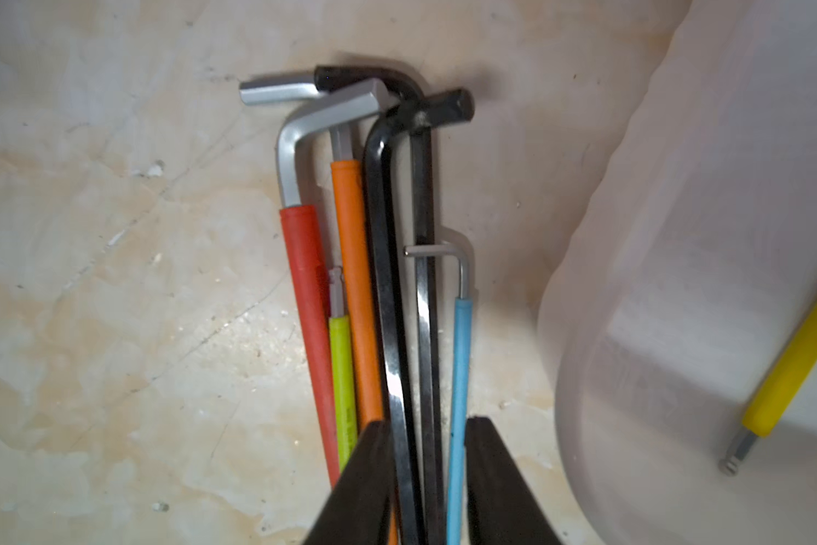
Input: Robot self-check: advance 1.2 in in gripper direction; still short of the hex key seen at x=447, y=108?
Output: yes
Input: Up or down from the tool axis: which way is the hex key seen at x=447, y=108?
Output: up
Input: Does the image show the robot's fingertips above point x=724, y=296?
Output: no
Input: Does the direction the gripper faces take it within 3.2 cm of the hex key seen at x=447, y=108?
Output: no
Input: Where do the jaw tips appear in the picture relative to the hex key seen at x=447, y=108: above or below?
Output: below
